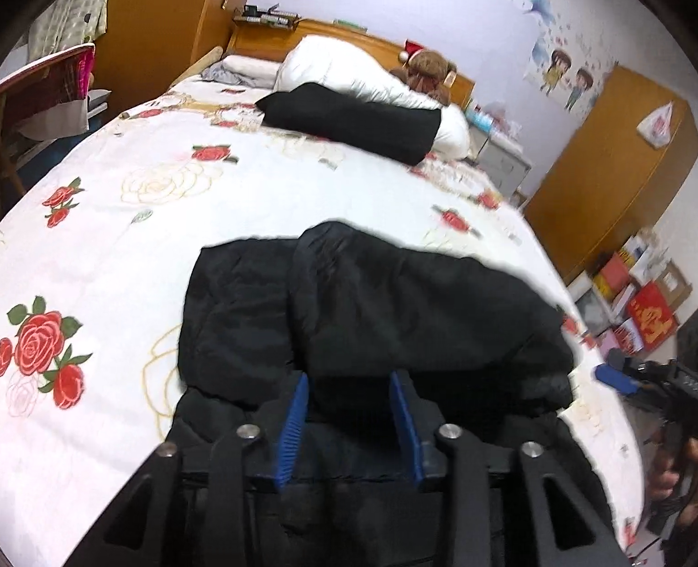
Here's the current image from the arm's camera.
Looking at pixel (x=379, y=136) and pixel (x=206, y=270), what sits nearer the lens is pixel (x=206, y=270).
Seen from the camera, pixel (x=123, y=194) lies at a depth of 34 cm.
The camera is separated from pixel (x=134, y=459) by 14 cm.
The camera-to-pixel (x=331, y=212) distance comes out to 47 cm.
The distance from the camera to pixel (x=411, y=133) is 76 cm.
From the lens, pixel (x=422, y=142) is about 78 cm away.
